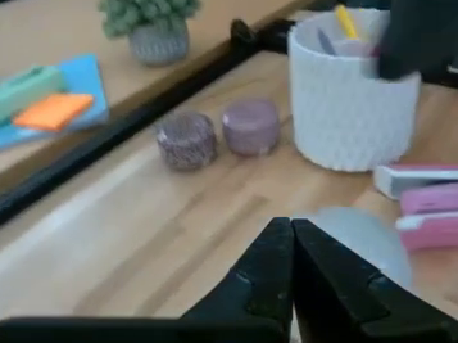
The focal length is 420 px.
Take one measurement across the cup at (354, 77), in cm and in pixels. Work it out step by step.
Real size ≈ 16.5 cm
Edges: (351, 7), (360, 171)
Size in the image = sqrt((360 - 351)^2 + (171 - 7)^2) = 164 px
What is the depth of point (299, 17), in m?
0.767
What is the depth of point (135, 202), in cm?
40.7
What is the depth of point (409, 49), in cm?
12.6
